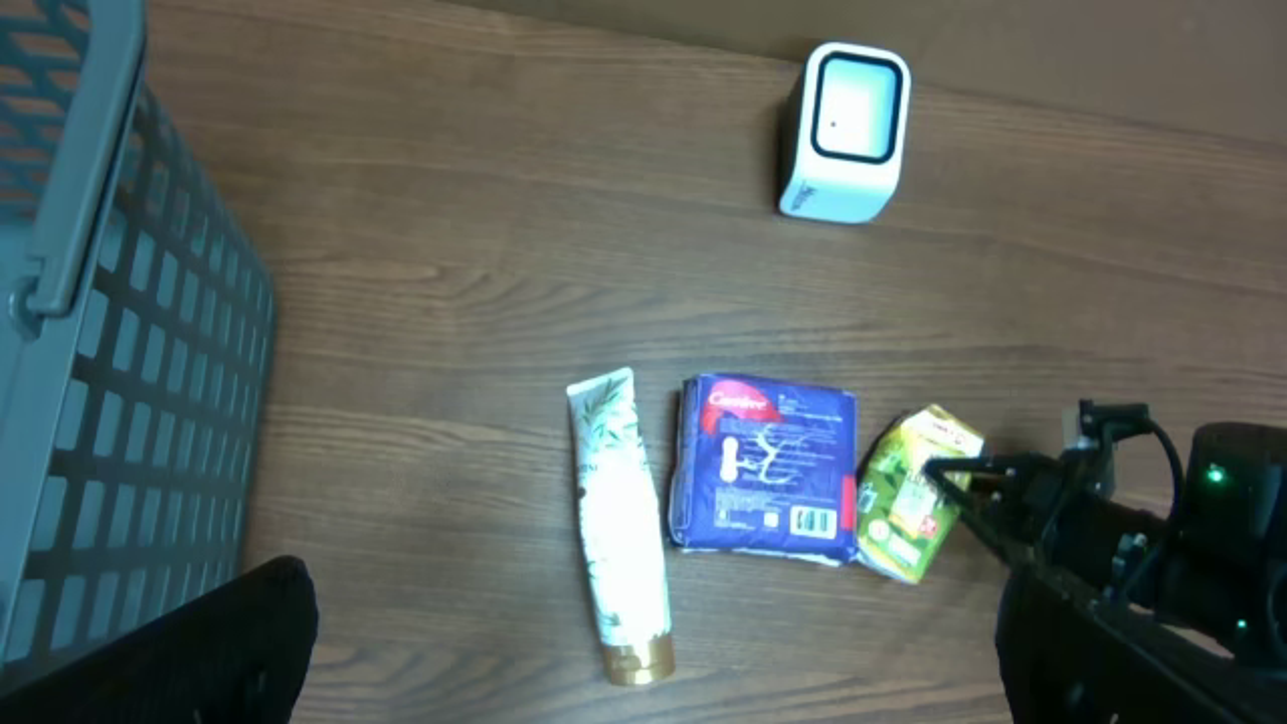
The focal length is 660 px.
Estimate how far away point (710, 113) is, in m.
0.592
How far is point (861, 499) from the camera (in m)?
0.489
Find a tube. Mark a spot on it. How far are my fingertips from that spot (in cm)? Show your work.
Where the fingertips would meet: pixel (641, 594), depth ≈ 9.5 cm
Tube: pixel (618, 511), depth ≈ 44.5 cm
Ahead = object depth − fingertip depth = 44.5 − 9.5 = 35.0 cm
Right of the fingertips ≈ -1.9 cm
Down from the fingertips ≈ 6.7 cm
Total distance = √(ahead² + right² + down²) = √(35.0² + (-1.9)² + 6.7²) = 35.7 cm
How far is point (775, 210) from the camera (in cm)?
57.8
